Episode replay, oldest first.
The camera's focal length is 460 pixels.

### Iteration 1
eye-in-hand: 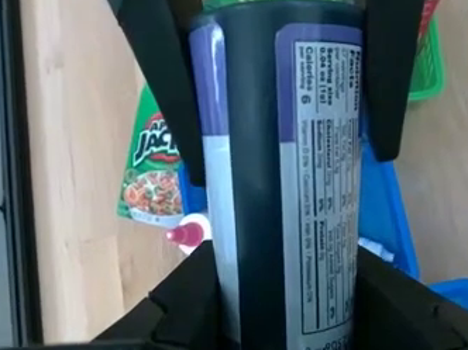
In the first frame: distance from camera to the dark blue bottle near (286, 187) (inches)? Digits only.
2.8
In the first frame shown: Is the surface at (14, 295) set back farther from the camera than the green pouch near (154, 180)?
Yes

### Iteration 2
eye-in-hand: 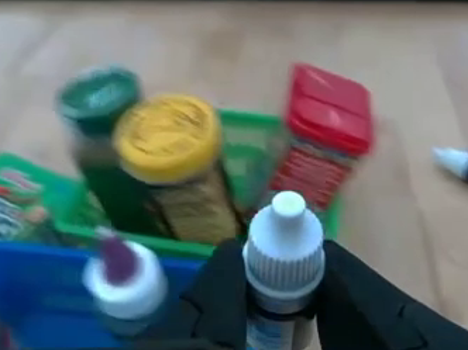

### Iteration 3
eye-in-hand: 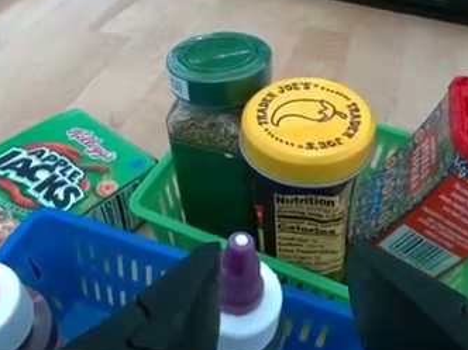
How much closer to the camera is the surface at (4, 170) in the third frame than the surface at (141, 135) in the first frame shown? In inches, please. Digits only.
5.6
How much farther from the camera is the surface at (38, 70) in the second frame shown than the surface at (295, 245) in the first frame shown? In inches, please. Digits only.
14.8
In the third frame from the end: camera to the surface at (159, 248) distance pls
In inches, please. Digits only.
15.9
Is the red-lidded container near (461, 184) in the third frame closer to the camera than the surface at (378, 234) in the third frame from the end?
Yes
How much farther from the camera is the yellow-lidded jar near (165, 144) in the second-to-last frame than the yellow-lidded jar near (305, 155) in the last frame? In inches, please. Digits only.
2.0
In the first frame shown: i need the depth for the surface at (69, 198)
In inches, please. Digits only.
18.3
